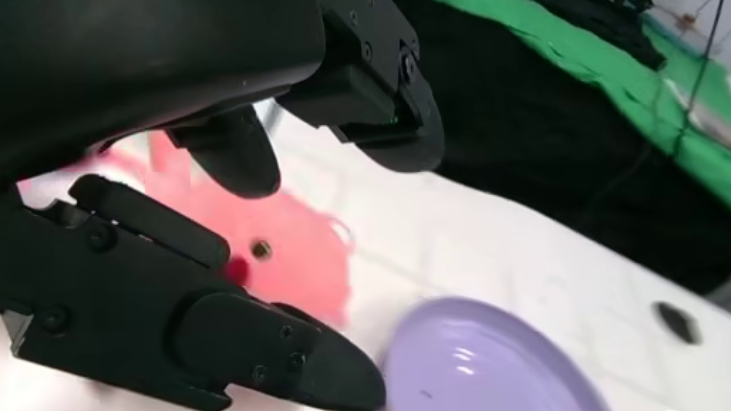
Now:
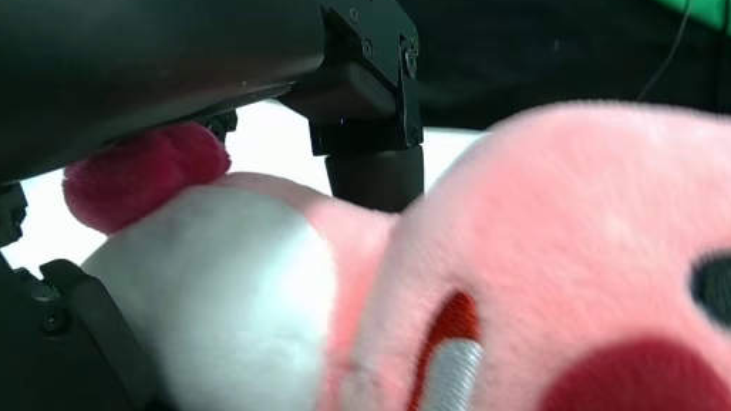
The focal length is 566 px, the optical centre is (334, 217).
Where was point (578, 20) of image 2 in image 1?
[576, 126]
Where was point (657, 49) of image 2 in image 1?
[625, 160]
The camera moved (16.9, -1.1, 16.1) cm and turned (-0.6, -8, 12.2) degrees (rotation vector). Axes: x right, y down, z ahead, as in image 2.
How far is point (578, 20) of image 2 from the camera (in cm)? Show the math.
Match in image 1: (576, 126)
Lens distortion: small
Corrected for the turn = (576, 126) rotated by (0.6, 8, -12.2) degrees = (648, 52)
Disparity in x = 648 - 578 = 70 px
Pixels from centre = 648 - 334 = 314 px
Depth = (focal length * move right - pixels from centre * move ahead) / disparity = (566 * 16.9 - 314 * 16.1) / 70 = (9565.4 - 5055.4) / 70 = 4510 / 70 = 64.4 cm
